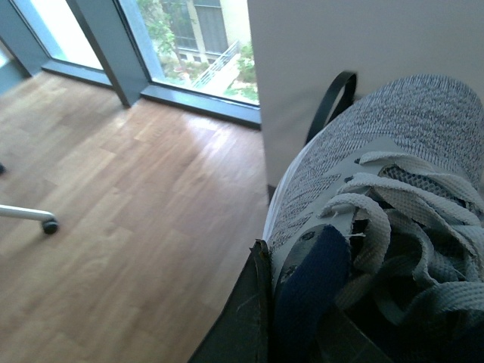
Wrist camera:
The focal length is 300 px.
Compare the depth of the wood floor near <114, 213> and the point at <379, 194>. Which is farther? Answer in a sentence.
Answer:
The wood floor near <114, 213> sits farther back.
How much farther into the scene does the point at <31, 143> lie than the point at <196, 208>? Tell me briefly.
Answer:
Approximately 341 millimetres.
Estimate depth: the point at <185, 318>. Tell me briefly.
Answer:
Close to 788 millimetres.
